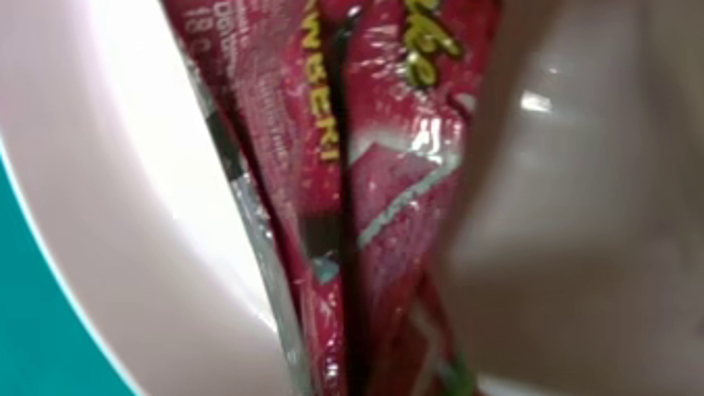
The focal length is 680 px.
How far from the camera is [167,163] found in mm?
111

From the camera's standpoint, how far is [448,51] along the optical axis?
0.08 metres

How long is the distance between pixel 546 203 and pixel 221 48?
0.172 feet

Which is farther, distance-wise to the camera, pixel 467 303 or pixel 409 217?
pixel 467 303

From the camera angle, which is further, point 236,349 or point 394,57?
point 236,349

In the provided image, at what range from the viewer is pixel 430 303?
9.5 cm

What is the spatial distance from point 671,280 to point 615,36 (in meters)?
0.04

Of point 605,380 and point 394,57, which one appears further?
point 605,380

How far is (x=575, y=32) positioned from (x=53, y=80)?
0.263 feet

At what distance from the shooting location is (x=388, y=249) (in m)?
0.08

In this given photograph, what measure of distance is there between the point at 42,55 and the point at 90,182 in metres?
0.02

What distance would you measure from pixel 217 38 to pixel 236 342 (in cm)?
5.2

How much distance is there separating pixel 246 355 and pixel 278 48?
0.179 ft

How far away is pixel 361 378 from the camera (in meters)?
0.08

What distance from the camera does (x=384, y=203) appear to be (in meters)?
0.08

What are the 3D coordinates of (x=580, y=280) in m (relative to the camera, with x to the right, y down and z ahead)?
(0.034, 0.012, 0.102)

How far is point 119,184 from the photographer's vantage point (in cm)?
11.2

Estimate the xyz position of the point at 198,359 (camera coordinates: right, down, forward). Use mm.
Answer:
(-25, 27, 112)

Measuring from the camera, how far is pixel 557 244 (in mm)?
103

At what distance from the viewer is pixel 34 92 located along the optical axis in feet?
0.35

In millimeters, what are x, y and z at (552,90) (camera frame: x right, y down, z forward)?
(29, -16, 99)
